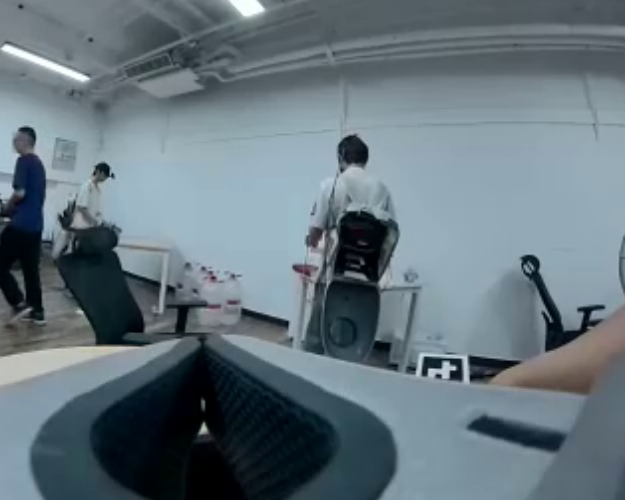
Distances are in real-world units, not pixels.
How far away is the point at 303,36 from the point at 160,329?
139.72 inches

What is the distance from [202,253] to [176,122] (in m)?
2.015

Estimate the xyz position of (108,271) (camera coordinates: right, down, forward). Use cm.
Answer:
(-109.0, 16.4, 140.5)

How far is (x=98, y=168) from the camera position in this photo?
280.3cm

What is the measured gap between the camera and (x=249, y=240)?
11.439 feet

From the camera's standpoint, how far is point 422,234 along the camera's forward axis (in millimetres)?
3024

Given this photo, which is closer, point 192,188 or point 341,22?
point 341,22

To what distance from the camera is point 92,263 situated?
50.73 inches

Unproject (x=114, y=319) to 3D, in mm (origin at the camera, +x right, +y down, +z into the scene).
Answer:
(-966, 402, 1314)

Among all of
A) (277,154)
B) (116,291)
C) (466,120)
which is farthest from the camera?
(277,154)

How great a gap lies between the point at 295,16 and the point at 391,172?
192.6 cm

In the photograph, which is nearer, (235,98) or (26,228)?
(26,228)

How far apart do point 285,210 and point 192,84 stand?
2080 mm

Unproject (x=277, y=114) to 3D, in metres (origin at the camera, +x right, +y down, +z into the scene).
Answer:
(-0.342, -1.589, 3.358)

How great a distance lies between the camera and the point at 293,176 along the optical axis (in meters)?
3.329

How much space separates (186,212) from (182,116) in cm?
145.7

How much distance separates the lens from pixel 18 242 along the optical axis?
1.777 metres

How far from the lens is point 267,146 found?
340.2 centimetres

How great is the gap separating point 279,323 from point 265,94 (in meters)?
2.728

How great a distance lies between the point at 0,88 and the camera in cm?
235.9

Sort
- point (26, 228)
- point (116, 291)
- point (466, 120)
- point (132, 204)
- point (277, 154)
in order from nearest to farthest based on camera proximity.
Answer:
point (116, 291)
point (26, 228)
point (466, 120)
point (277, 154)
point (132, 204)

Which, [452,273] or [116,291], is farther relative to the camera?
[452,273]

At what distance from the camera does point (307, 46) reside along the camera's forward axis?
9.812 feet
